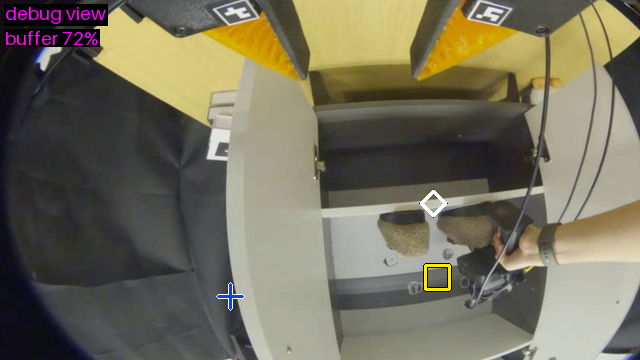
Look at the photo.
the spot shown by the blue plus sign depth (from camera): 92 cm.
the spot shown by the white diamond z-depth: 36 cm.
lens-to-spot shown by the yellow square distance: 58 cm.
